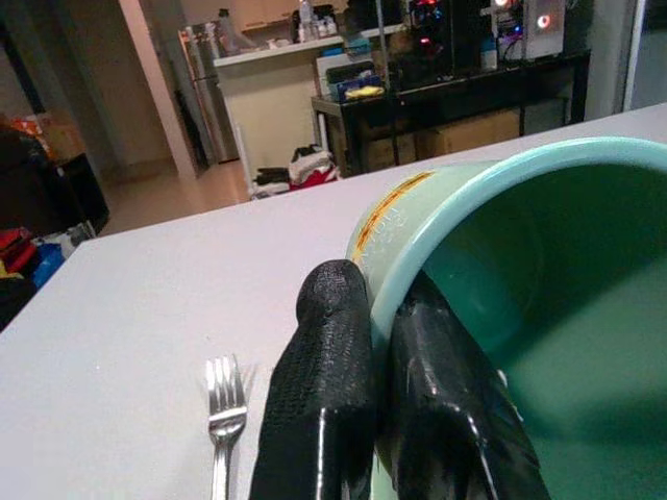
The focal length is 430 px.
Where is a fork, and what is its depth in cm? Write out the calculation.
Location: (227, 410)
Endpoints: (208, 428), (244, 427)
Span in the image = √((244 - 208)² + (428 - 427)²) = 36 px
Physical span ≈ 2.5 cm
Depth = focal length · physical span / span in the image = 430 · 2.5 / 36 = 29.9 cm
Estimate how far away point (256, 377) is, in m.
0.322
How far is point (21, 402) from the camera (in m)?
0.350
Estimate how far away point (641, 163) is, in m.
0.069
